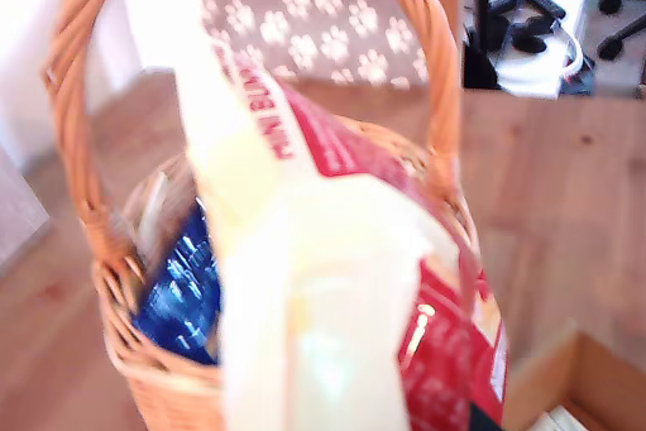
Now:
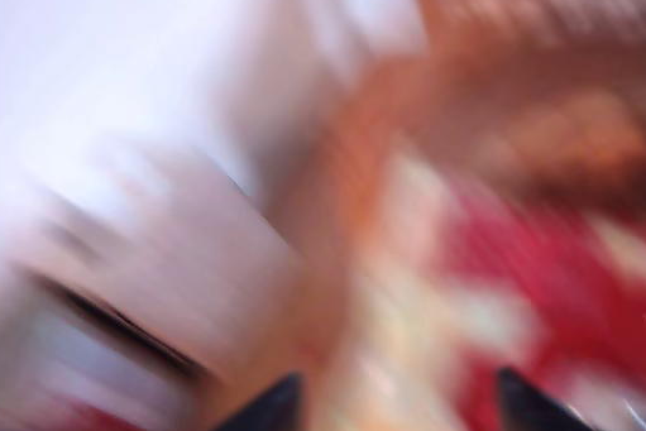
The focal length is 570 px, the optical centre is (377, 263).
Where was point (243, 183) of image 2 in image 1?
[16, 162]
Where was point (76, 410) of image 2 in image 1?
out of view
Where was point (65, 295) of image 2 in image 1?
out of view
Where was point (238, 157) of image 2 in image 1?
[15, 136]
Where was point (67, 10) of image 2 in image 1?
out of view
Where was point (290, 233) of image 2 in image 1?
[55, 202]
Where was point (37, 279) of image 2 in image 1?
out of view
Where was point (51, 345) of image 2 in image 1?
out of view
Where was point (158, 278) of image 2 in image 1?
out of view
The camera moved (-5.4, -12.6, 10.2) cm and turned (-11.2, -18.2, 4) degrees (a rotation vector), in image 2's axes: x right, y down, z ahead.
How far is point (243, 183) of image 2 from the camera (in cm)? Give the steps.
Same point in image 1: (16, 162)
Lens distortion: small
Without the rotation = (16, 162) rotated by (11.2, 18.2, -4) degrees = (214, 81)
Parallax in y = 81 − 183 = -102 px
Pixels from centre = 81 − 263 = -182 px
Depth = (focal length × move down − pixels from centre × move ahead) / parallax = (570 × (-12.6) − (-182) × 10.2) / (-102) = (-7182 − (-1856.4)) / (-102) = -5325.6 / (-102) = 52.2 cm
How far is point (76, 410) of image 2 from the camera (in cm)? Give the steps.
Same point in image 1: out of view, so can't triangulate
Depth by eye ≈ 33.6 cm
